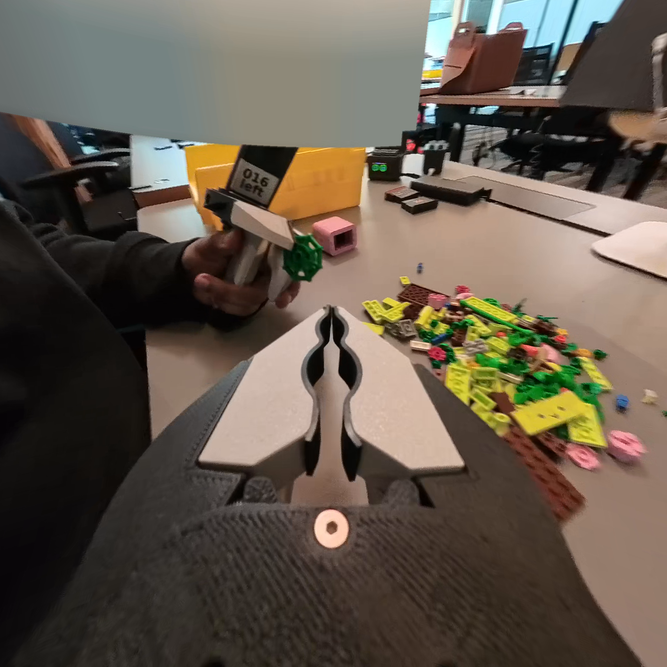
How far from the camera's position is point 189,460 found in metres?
0.065

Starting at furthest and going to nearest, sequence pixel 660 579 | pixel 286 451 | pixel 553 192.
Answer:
1. pixel 553 192
2. pixel 660 579
3. pixel 286 451

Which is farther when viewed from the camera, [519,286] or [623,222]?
[623,222]

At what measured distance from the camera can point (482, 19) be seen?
4.907 meters

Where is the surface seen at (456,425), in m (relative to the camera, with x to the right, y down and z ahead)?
(0.032, 0.024, 0.073)

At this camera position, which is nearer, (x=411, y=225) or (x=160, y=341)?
(x=160, y=341)

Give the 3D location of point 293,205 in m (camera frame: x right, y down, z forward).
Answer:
(-0.068, -0.219, 0.481)

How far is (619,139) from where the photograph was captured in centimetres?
145.7

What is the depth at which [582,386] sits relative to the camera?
21.4 centimetres

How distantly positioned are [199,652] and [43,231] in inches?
17.05

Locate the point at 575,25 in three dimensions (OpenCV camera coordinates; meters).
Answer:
(3.250, -4.149, 3.797)

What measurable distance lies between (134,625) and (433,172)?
792 mm

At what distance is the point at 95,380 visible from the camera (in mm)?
225

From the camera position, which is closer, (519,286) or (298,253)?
(298,253)

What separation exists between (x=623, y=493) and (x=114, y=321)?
1.439ft

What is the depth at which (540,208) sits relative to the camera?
1.563ft

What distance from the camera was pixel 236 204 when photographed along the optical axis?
0.190 m

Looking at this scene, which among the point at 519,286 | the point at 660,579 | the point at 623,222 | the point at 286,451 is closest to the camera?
the point at 286,451

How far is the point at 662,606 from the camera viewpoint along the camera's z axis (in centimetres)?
12.8

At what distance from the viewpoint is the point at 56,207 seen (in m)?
0.947

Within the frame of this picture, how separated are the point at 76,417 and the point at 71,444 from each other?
0.069 feet

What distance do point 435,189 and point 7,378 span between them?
611 millimetres

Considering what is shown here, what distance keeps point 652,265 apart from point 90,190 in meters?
1.848
